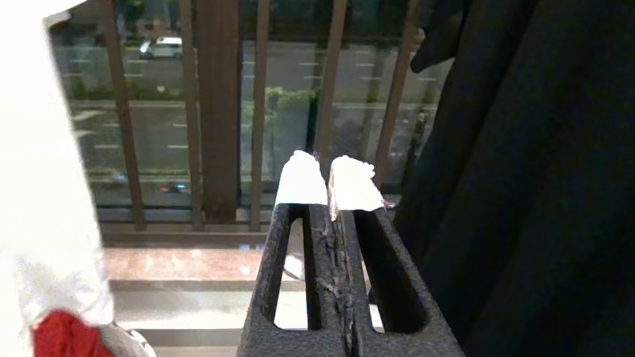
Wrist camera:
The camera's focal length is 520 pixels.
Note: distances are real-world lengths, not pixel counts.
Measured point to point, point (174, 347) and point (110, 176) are 47 cm apart.
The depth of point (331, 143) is 106 cm.
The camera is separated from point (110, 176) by 107 cm.
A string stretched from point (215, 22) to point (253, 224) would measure 45 cm.
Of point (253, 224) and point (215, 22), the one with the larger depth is point (253, 224).
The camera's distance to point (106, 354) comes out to 87 cm.
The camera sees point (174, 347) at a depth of 125 cm.
